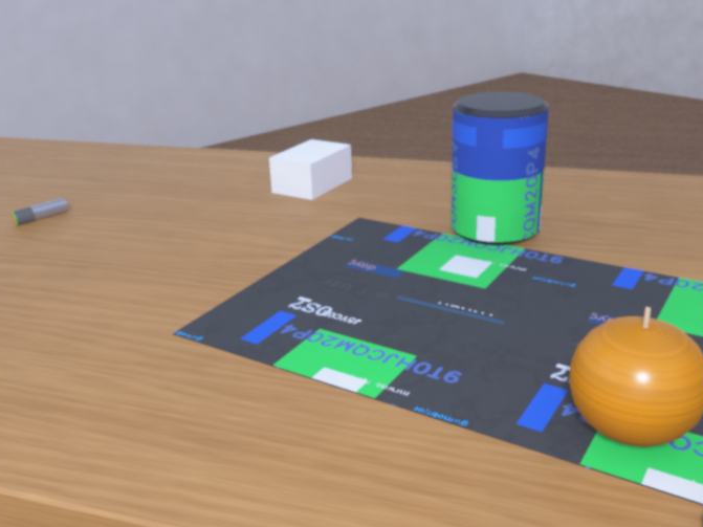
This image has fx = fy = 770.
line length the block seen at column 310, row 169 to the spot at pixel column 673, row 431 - 44.8 cm
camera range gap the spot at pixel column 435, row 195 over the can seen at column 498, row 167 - 15.0 cm
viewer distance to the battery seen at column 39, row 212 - 71.3 cm
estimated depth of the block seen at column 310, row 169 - 73.2 cm
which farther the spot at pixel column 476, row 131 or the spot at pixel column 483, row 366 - the spot at pixel column 476, row 131
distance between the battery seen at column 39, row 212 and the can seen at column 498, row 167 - 42.1 cm
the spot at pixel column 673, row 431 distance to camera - 36.3 cm
